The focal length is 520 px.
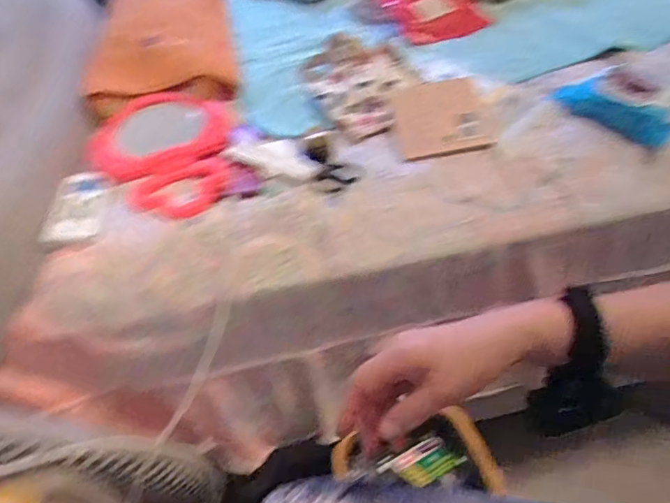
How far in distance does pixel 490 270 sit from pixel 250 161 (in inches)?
13.25

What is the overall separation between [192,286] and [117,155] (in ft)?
0.774

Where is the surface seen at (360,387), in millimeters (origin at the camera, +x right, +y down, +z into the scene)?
(19, 103, 393)

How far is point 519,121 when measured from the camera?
27.88 inches

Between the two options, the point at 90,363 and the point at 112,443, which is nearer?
the point at 112,443

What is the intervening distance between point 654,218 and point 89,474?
0.710 meters

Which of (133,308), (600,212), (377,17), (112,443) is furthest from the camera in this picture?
(377,17)

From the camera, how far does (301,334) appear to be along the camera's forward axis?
0.651 m

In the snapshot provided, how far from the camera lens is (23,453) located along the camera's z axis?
18.73 inches

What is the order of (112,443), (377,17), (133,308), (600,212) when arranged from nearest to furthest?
(112,443) < (133,308) < (600,212) < (377,17)

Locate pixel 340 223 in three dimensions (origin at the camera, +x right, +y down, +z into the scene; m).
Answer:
(0.006, -0.034, 0.629)

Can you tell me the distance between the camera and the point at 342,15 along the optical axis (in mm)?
981

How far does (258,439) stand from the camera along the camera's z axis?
708mm

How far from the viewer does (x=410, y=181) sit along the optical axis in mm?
657

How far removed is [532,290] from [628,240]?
0.134 metres

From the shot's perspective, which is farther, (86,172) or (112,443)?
(86,172)

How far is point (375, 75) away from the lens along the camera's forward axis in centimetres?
76.2

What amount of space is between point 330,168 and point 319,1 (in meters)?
0.677

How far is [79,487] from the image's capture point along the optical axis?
0.506 metres

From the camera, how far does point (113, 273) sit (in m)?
0.592

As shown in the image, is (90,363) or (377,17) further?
(377,17)

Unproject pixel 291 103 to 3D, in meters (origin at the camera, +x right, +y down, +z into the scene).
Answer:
(-0.066, -0.223, 0.782)

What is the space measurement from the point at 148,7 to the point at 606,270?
35.17 inches
